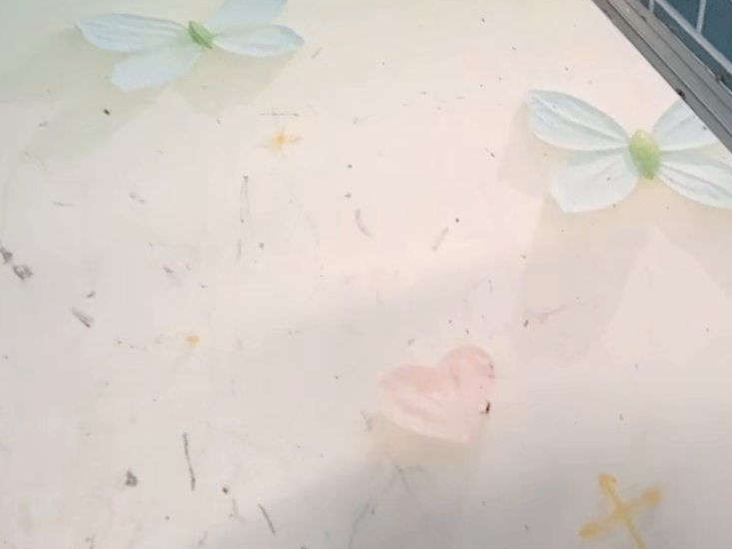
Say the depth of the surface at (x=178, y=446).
Approximately 0.230 meters
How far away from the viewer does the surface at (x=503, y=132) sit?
Approximately 0.304 meters
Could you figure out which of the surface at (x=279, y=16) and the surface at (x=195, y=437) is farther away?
The surface at (x=279, y=16)
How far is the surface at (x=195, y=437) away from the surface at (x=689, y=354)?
Approximately 0.158 meters
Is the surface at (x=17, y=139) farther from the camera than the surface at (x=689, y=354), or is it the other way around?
The surface at (x=17, y=139)
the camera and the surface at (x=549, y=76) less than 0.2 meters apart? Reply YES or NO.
NO
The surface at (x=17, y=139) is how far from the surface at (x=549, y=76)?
Approximately 0.239 meters
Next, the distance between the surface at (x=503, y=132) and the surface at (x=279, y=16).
Approximately 0.153 meters
